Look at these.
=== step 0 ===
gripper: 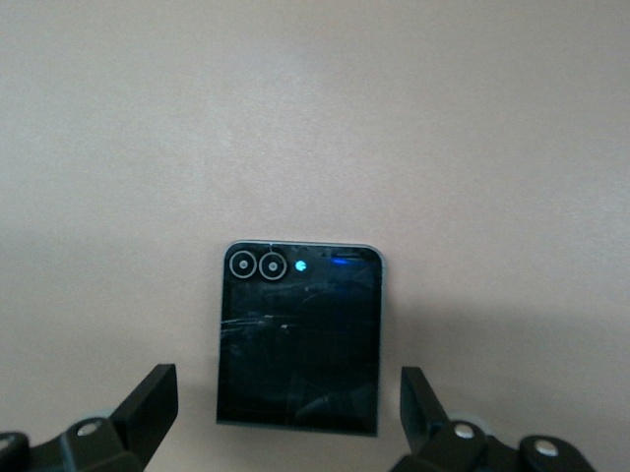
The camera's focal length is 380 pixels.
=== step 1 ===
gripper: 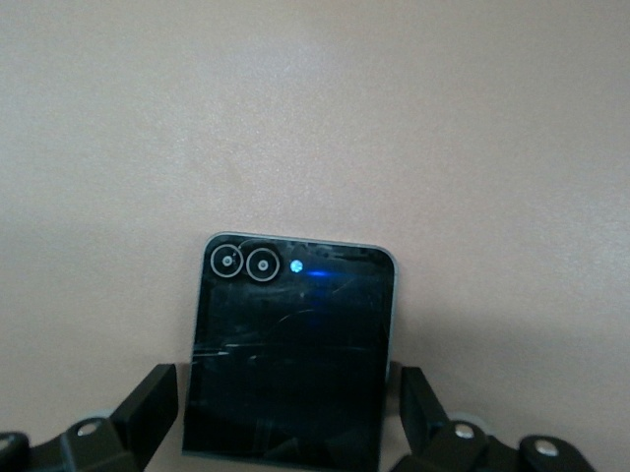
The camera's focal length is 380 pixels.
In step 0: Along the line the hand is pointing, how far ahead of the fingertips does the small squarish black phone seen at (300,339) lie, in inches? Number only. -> 0.3
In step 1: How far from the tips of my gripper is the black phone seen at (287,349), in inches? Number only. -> 1.1
